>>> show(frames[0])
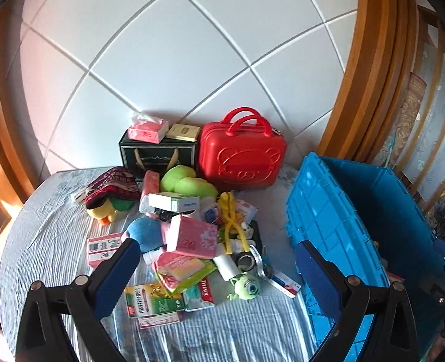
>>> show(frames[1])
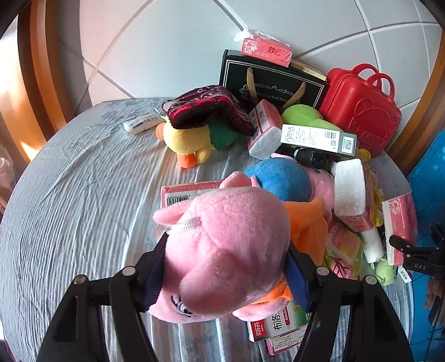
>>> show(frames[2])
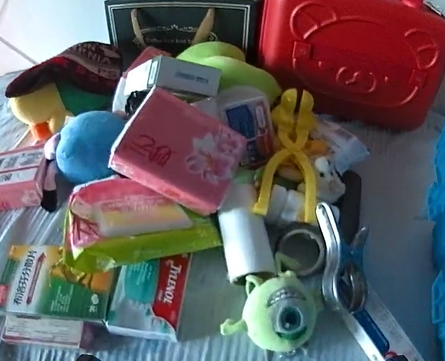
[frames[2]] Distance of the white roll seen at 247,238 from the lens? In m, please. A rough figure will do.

0.32 meters

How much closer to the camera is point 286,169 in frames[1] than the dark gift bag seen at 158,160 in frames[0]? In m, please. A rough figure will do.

0.38 meters

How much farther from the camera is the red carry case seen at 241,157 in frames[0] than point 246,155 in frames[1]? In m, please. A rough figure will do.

0.22 meters

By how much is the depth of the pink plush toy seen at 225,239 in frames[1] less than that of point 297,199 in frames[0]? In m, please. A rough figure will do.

0.39 meters

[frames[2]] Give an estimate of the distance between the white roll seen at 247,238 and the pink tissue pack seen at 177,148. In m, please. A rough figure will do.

0.11 meters

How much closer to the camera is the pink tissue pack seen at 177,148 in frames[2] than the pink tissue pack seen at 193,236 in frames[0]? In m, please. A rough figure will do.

0.11 meters

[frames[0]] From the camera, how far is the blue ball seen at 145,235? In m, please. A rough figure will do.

0.44 meters

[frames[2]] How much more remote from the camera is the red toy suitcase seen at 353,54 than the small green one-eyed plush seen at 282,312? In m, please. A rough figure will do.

0.19 meters

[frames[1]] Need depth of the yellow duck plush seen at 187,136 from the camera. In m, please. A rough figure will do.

0.28 meters

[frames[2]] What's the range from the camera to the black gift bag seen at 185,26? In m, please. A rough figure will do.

0.54 meters

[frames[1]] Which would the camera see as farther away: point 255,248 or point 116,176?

point 116,176

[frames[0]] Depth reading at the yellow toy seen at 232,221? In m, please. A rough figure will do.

0.54 meters

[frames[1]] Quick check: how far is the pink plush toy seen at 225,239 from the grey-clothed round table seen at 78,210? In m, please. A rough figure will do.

0.33 meters

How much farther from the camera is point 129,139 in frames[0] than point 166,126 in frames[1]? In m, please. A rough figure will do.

0.31 meters

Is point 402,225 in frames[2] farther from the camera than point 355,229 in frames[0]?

yes

